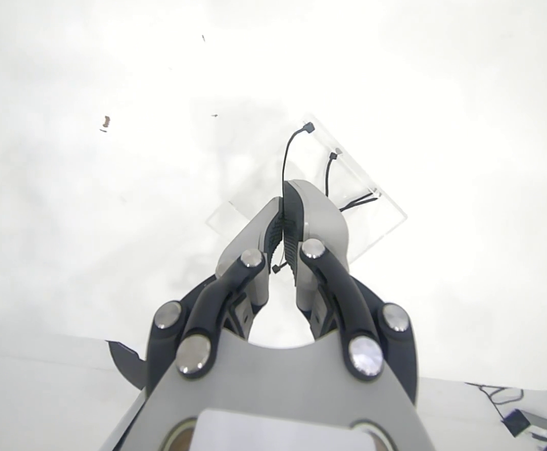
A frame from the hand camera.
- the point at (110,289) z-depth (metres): 0.23
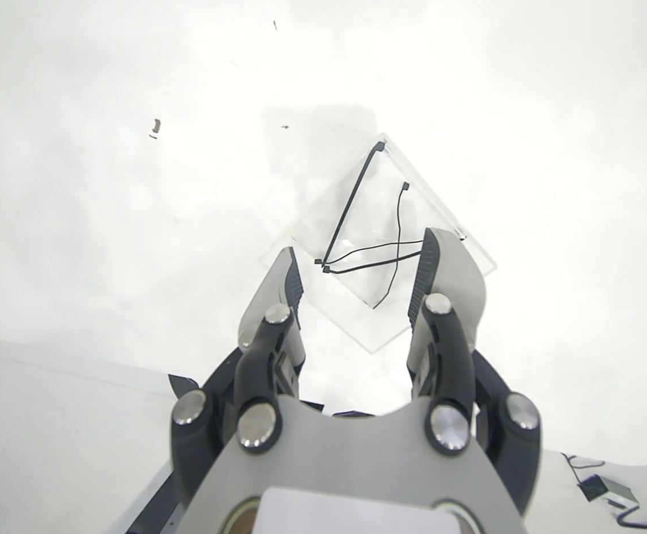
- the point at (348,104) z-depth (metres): 0.14
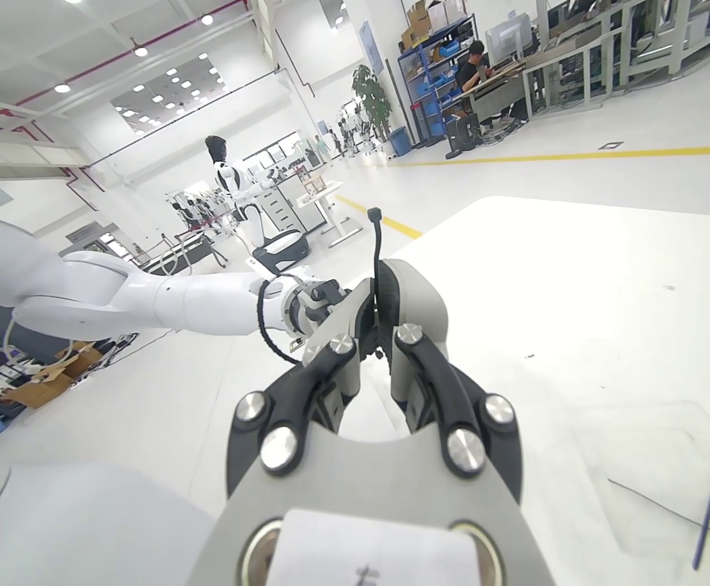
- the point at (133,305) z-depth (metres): 0.36
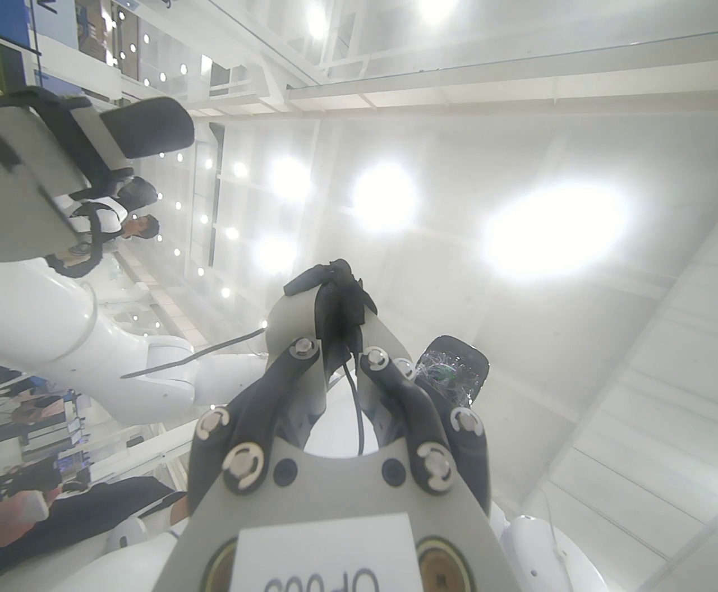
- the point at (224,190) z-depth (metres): 5.76
